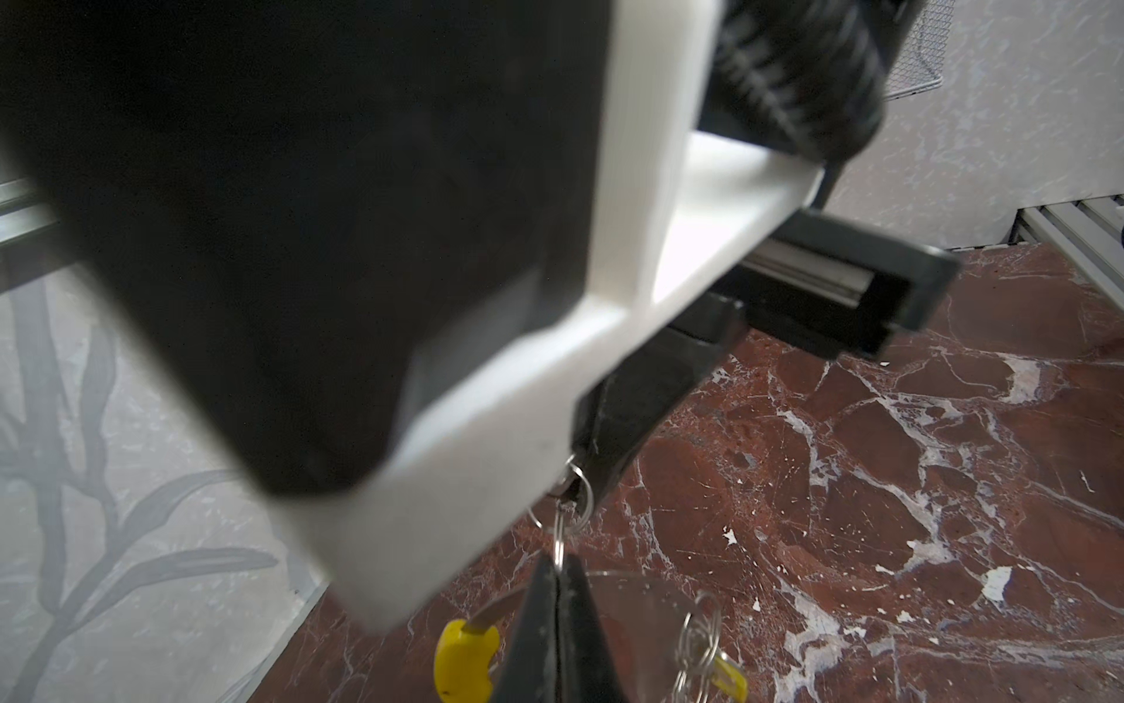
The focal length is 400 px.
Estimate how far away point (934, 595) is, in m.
0.26
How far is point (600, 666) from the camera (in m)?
0.06
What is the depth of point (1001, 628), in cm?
23.8
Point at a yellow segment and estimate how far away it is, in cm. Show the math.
Position in the image: (458, 645)
Edge pixels: (434, 658), (489, 666)
Size in pixels = √((489 − 434)² + (666 − 658)²) = 56 px
Actual size ≈ 1.6 cm
Distance = focal length × actual size ÷ size in pixels = 400 × 1.6 ÷ 56 = 11.4 cm
